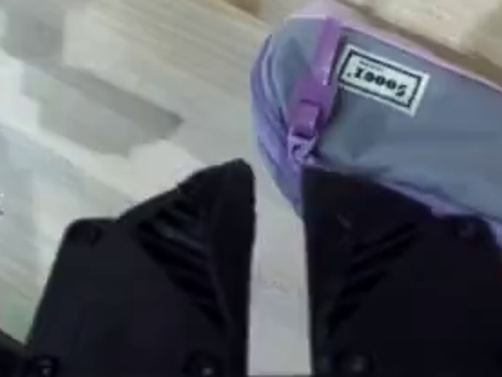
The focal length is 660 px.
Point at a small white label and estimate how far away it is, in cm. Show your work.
Pixel: (370, 77)
Endpoints: (340, 63), (421, 95)
Apparent size = sqrt((421 - 340)**2 + (95 - 63)**2) = 87 px
True size ~ 3.8 cm
Distance from the camera = focal length * true size / apparent size = 660 * 3.8 / 87 = 28.8 cm
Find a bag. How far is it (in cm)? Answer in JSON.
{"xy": [376, 113], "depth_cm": 28.5}
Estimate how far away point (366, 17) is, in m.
0.34
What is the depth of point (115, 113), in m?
0.40
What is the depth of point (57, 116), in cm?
41.6
